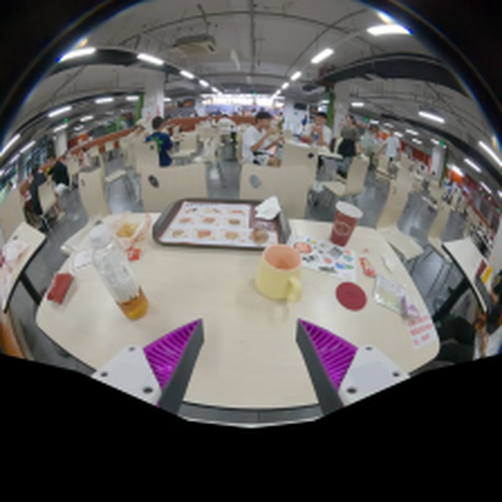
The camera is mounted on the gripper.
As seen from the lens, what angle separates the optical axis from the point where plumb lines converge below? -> 50 deg
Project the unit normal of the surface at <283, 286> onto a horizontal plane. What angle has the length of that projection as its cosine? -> 5 deg
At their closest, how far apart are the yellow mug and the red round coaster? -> 0.114 metres
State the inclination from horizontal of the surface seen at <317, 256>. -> 1 deg
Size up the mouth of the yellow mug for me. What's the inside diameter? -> 0.080 metres
